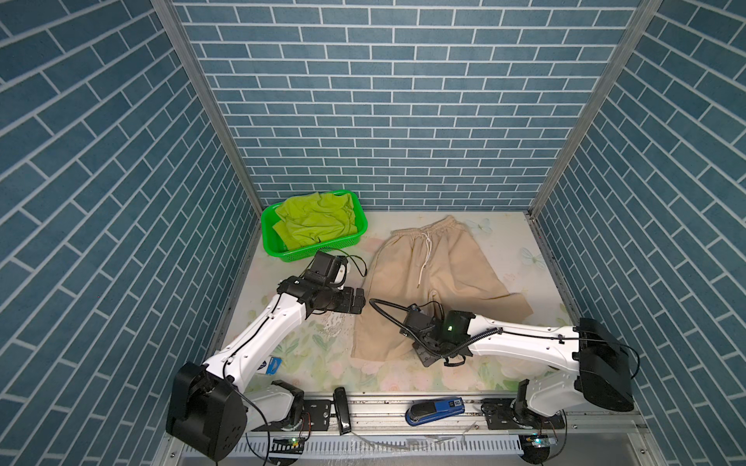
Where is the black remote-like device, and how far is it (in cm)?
(340, 402), 75.0 cm
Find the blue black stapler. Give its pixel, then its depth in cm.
(419, 413), 70.5 cm
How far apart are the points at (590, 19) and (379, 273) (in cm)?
94.5
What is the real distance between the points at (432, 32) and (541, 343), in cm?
79.7
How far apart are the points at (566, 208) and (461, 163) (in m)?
0.423
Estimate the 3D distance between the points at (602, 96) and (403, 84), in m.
0.609
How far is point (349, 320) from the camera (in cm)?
92.9
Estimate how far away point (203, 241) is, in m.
0.882
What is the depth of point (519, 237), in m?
1.174
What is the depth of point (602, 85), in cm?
86.1
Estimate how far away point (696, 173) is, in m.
0.617
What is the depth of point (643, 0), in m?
0.725
